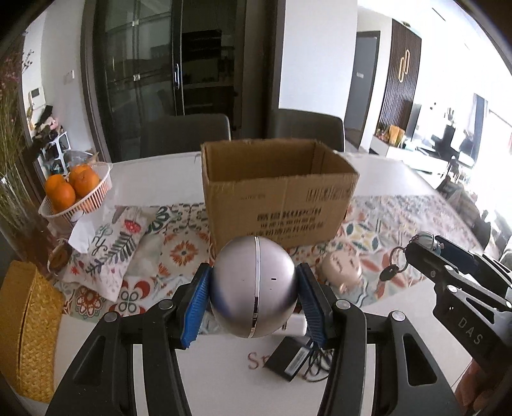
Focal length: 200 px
distance from camera to the cardboard box? (Unit: centimetres) Answer in a sentence.
Answer:
The cardboard box appears at a camera distance of 26.8 centimetres.
Does the silver ball fit in 6.9 centimetres of space side to side?
Answer:
Yes.
